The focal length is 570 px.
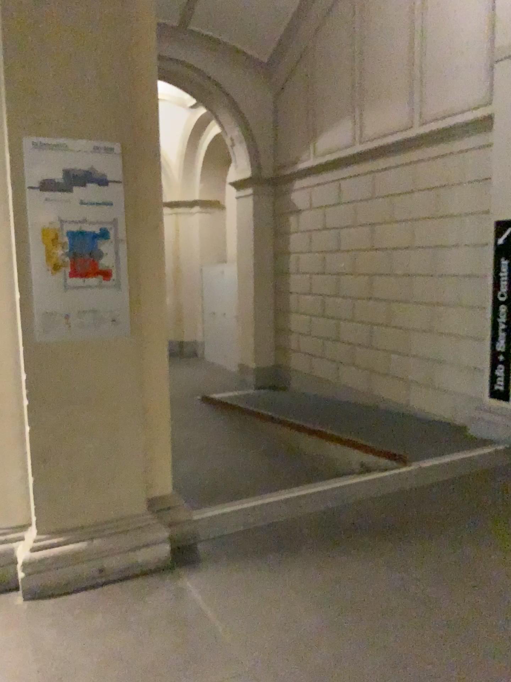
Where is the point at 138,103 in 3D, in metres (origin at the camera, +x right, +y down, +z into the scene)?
(-0.58, -1.16, 2.84)

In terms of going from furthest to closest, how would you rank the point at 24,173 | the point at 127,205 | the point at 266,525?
the point at 266,525 > the point at 127,205 > the point at 24,173

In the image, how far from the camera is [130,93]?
2.80 metres

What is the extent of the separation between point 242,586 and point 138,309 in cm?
144

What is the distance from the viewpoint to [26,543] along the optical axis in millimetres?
2684

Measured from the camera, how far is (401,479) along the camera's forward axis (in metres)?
3.90

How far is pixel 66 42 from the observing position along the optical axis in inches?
99.1

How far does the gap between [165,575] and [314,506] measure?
3.58 feet

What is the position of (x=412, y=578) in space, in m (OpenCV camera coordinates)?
(0.75, 1.15, 2.75)

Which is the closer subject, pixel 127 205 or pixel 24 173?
pixel 24 173

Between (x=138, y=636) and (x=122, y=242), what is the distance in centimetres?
175

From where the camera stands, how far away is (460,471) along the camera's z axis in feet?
13.2

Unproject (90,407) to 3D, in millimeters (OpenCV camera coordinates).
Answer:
(-802, 331, 2768)

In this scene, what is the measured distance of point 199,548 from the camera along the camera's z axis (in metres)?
3.04

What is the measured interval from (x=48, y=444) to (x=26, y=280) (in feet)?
2.54

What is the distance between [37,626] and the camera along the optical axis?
244 cm

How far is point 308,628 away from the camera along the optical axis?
2395 mm

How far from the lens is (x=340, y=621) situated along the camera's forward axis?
2.44 m

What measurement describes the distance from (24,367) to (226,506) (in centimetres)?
146

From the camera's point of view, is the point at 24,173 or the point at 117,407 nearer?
the point at 24,173

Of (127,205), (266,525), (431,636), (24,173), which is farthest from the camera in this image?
(266,525)

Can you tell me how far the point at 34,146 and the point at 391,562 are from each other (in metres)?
2.60
